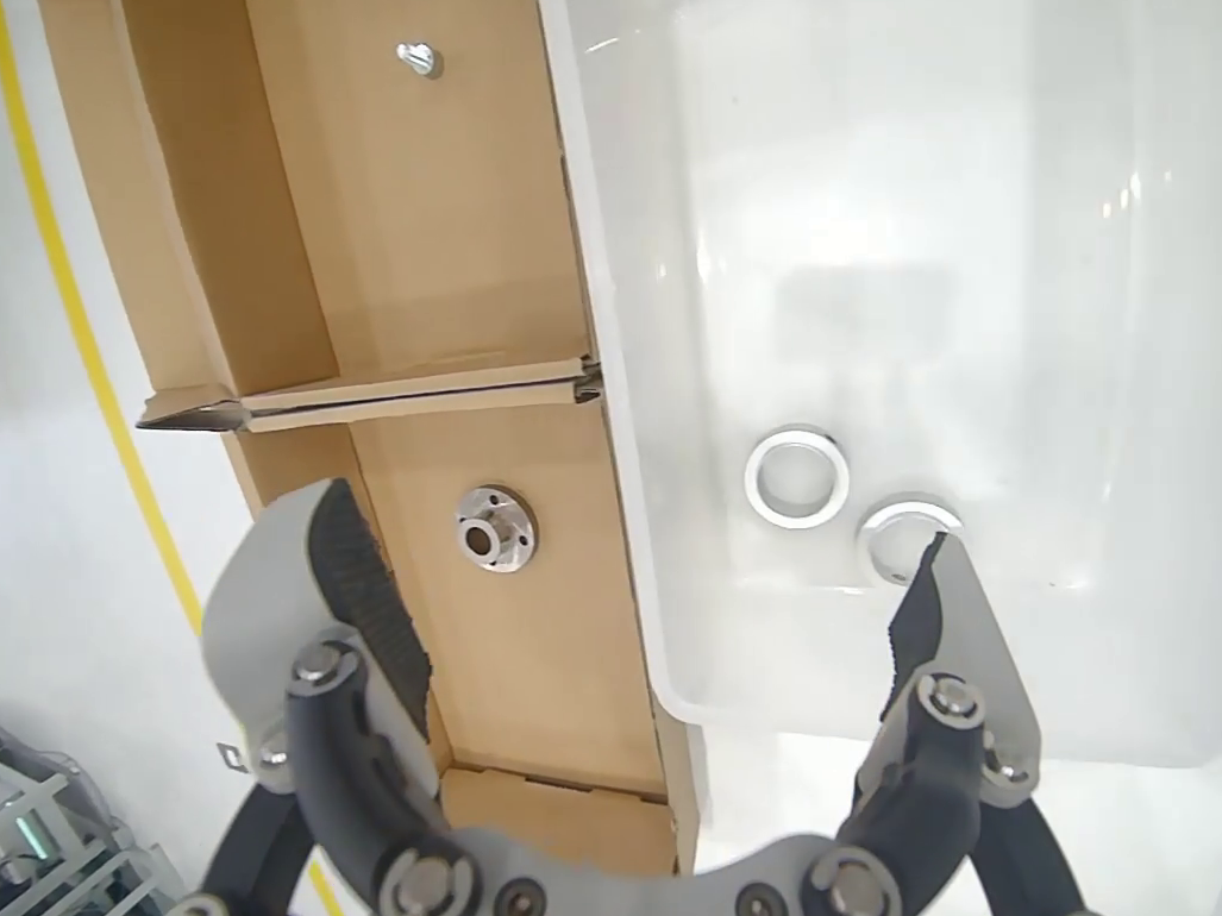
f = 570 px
Grasp planning: width of the flanged hub seen at <497, 526>? Reply in plain English.
Answer: About 4.7cm, judging by the image.
Which is the far one, the flanged hub seen at <497, 526> or the white tray seen at <969, 231>? Reply in plain English.
Answer: Looks like the flanged hub.
What's the range from the camera to the cardboard box seen at <289, 231>? Reply in plain English.
Answer: 32.8cm.
